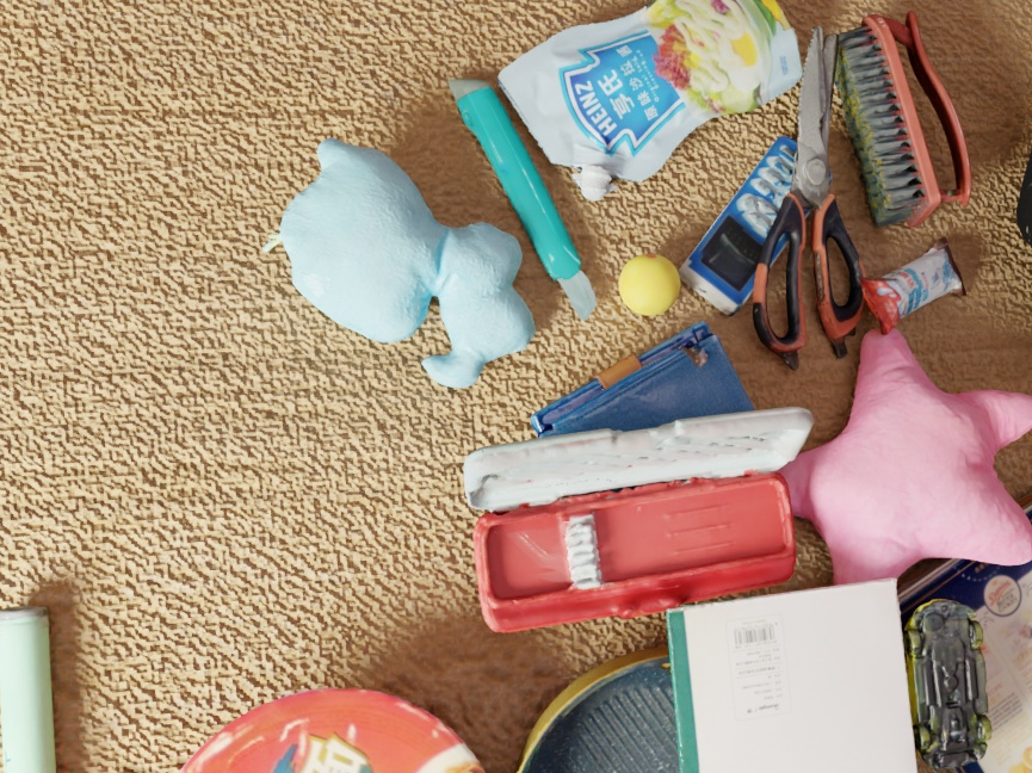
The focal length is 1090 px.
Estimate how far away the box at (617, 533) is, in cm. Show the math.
Opposite edges: (462, 472), (813, 428)
Actual size parallel to the image plane ~ 21.1 cm
Apparent size = sqrt((813 - 462)**2 + (472 - 428)**2) = 354 px
Depth = focal length * actual size / apparent size = 1090 * 21.1 / 354 = 65.0 cm
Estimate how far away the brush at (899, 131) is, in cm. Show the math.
Opposite edges: (872, 15), (927, 218)
Actual size parallel to the image plane ~ 14.5 cm
Apparent size = sqrt((927 - 872)**2 + (218 - 15)**2) = 210 px
Depth = focal length * actual size / apparent size = 1090 * 14.5 / 210 = 75.3 cm
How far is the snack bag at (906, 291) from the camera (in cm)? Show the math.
Opposite edges: (868, 309), (955, 264)
Actual size parallel to the image plane ~ 6.8 cm
Apparent size = sqrt((955 - 868)**2 + (309 - 264)**2) = 98 px
Depth = focal length * actual size / apparent size = 1090 * 6.8 / 98 = 75.6 cm
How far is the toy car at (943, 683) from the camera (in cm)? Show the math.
Opposite edges: (938, 598), (956, 767)
Actual size parallel to the image plane ~ 10.7 cm
Apparent size = sqrt((956 - 938)**2 + (767 - 598)**2) = 170 px
Depth = focal length * actual size / apparent size = 1090 * 10.7 / 170 = 68.6 cm
